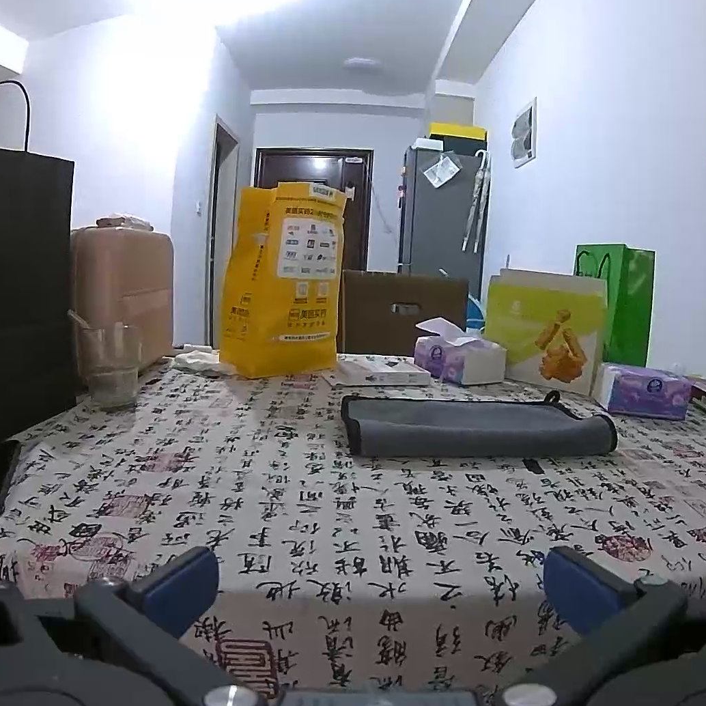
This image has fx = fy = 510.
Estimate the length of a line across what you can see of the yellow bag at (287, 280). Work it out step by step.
Actual size ≈ 18.8 cm
Endpoints: (225, 276), (340, 284)
Size in pixels = √((340 − 225)² + (284 − 276)²) = 115 px
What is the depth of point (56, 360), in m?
0.521
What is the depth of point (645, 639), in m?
0.071
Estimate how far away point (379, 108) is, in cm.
422.3
